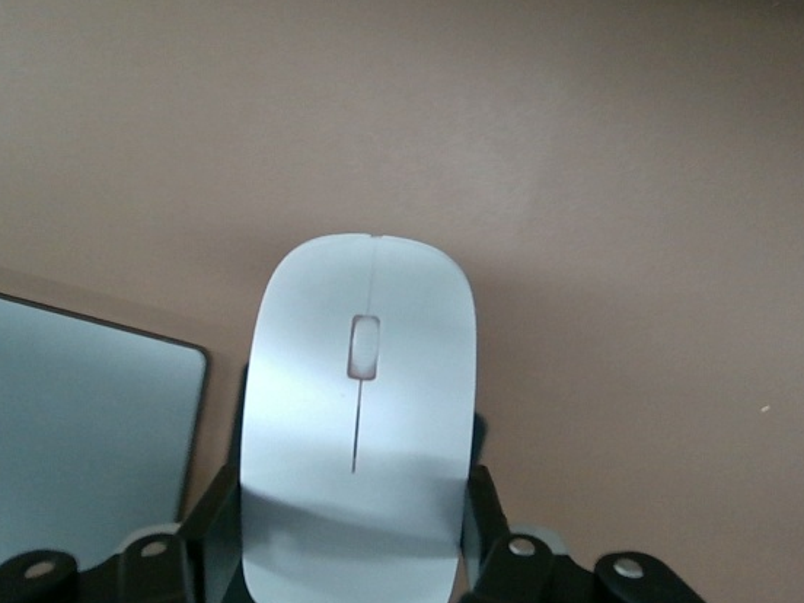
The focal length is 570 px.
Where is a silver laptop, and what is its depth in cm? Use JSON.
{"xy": [57, 415], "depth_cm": 37.3}
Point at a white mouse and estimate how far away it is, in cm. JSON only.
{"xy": [359, 404], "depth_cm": 14.3}
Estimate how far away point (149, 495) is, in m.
0.376
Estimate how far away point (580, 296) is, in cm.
34.9
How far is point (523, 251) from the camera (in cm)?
34.9
